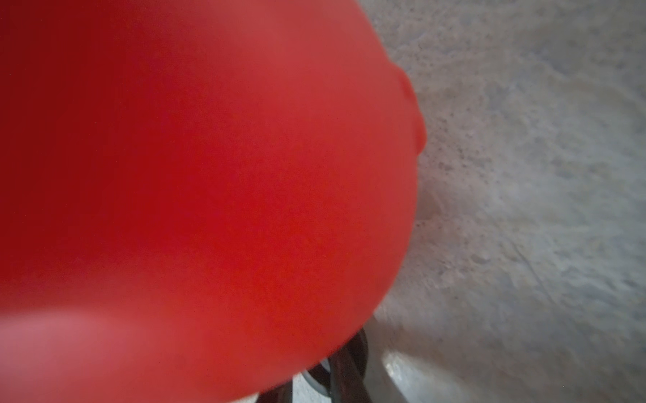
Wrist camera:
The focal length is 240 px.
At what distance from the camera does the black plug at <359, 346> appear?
The depth of the black plug at <359, 346> is 9.1 cm.
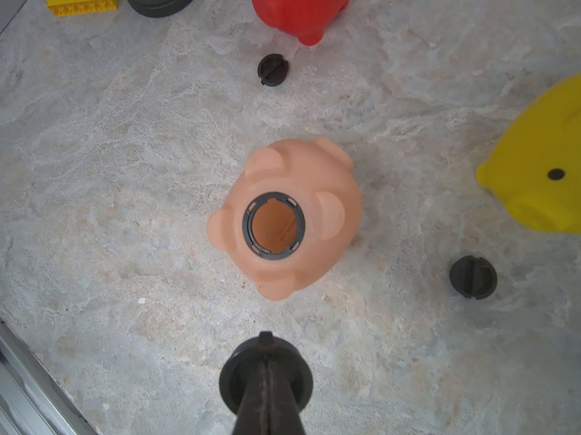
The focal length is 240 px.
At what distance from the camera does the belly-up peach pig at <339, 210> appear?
The depth of the belly-up peach pig at <339, 210> is 15.7 cm.
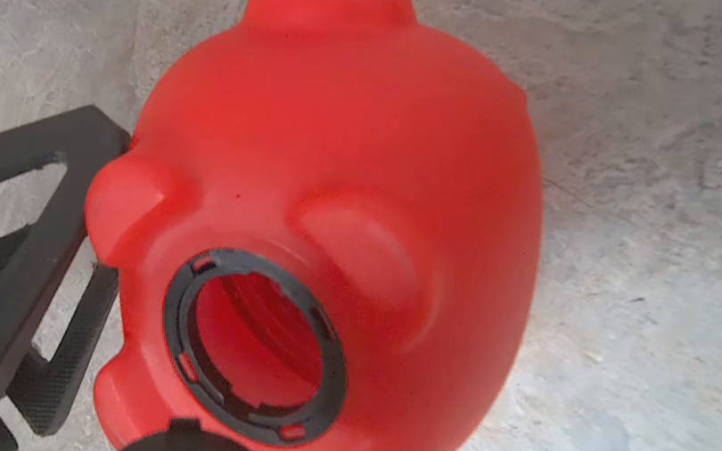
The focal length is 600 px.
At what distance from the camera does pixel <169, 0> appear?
The depth of pixel <169, 0> is 24.6 cm.
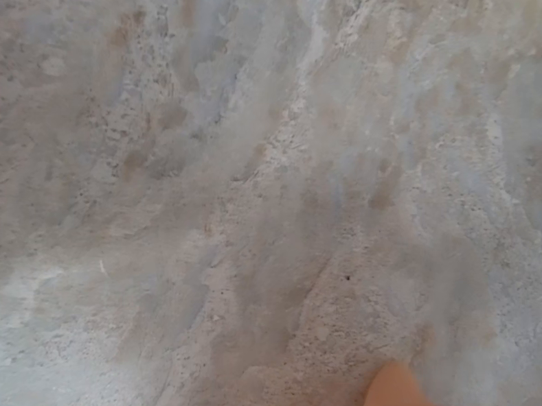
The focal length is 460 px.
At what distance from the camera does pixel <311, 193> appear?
The depth of pixel <311, 193> is 15.3 cm.
